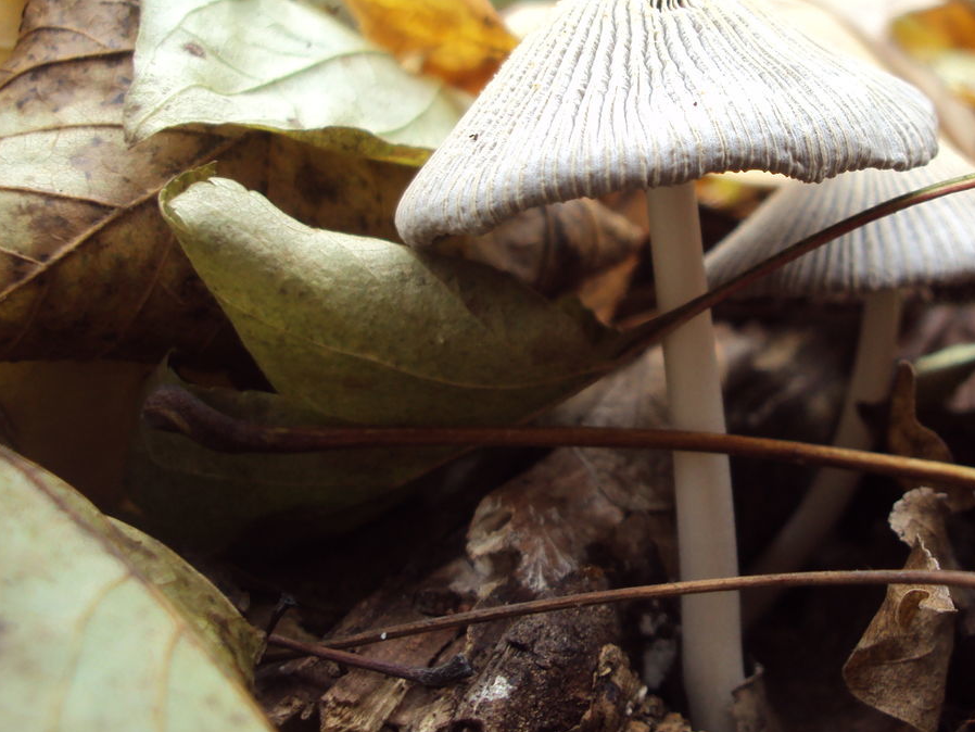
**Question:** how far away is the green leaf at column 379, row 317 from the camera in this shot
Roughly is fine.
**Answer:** ~10 cm

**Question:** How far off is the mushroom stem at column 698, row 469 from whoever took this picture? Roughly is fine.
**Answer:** ~11 cm

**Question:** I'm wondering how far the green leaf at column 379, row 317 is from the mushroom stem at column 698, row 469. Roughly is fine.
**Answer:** ~3 cm

